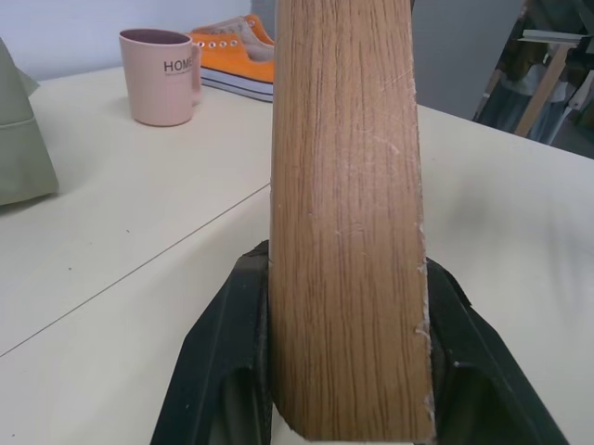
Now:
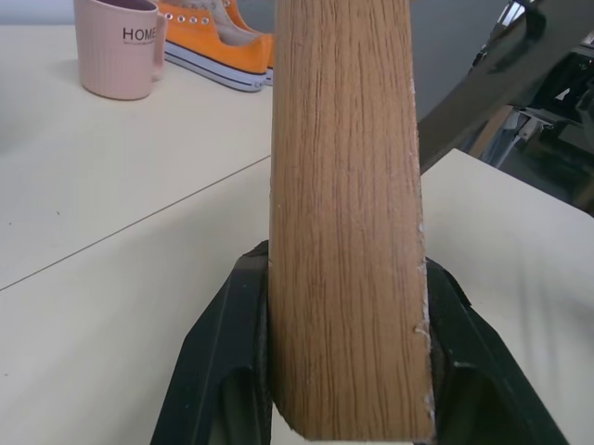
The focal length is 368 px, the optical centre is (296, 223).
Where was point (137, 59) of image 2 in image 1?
[178, 87]
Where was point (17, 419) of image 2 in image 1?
[115, 401]
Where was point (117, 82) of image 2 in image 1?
[162, 110]
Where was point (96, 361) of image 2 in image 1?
[171, 352]
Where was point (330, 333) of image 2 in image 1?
moved
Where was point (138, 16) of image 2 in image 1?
[176, 49]
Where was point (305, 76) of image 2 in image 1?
moved
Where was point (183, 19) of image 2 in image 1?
[213, 44]
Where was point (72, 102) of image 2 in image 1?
[126, 134]
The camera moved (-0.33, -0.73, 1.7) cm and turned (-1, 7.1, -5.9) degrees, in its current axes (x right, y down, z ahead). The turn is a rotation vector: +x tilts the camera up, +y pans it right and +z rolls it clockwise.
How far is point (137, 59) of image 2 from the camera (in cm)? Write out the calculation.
Same point in image 1: (178, 87)
Lens distortion: small
With the camera's turn undone = (178, 87) rotated by (1, -7.1, 5.9) degrees = (141, 59)
Parallax in x = 141 - 137 = 4 px, too small to triangulate
Depth ≈ 35.4 cm
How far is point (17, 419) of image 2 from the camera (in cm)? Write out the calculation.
Same point in image 1: (115, 401)
Lens distortion: small
With the camera's turn undone = (115, 401) rotated by (1, -7.1, 5.9) degrees = (37, 383)
Parallax in y = 383 - 419 = -36 px
Pixels from centre = 383 - 223 = 160 px
Depth = (focal length · move down - pixels from centre · move ahead) / parallax = (368 · (-0.73) - 160 · 1.7) / (-36) = (-268.64 - 272) / (-36) = -540.64 / (-36) = 15.0 cm
